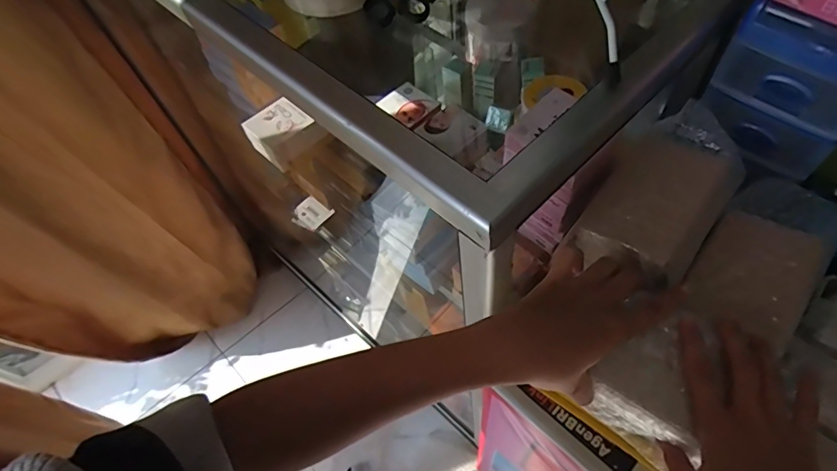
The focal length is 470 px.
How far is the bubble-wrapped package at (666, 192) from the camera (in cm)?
41.5
